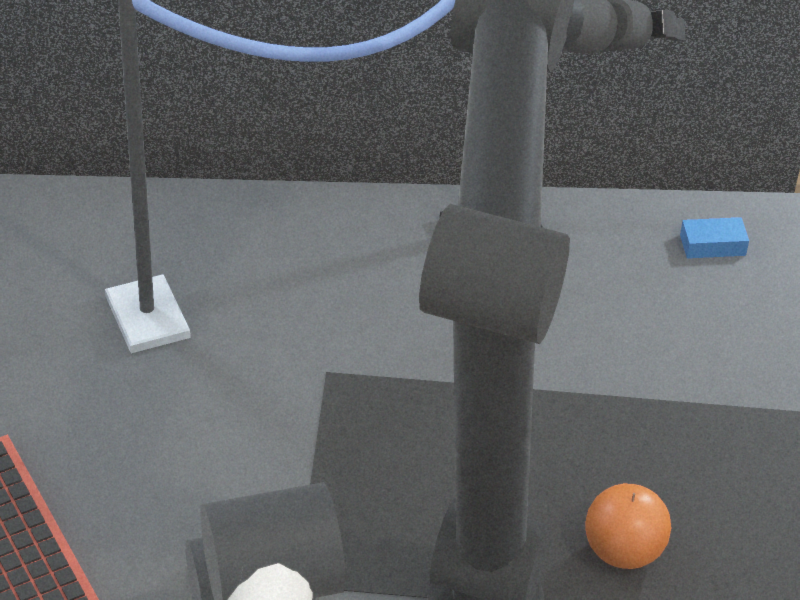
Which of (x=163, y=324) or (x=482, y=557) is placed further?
(x=163, y=324)

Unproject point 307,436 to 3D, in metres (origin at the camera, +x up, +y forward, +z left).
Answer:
(-0.135, 2.042, 0.091)

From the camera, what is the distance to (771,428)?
2.07 metres

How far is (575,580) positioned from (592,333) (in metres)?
0.33

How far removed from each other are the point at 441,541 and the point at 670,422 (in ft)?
1.22

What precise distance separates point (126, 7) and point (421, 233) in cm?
51.6

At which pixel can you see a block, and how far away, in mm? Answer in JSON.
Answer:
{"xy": [714, 237], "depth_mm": 2238}

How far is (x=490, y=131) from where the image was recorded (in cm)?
157.1

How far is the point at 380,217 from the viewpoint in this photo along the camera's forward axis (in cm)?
227.4

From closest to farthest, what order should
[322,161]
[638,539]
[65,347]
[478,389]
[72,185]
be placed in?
[478,389], [638,539], [65,347], [72,185], [322,161]

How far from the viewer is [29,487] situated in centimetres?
196.4

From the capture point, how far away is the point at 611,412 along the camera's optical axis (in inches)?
81.84

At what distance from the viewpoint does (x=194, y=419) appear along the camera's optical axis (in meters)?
2.05

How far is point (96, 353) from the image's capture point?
2.11 metres

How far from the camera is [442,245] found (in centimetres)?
144.2

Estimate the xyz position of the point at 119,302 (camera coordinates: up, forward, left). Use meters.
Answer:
(-0.003, 2.144, 0.290)

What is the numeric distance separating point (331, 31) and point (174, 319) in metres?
0.40

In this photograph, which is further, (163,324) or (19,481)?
(163,324)
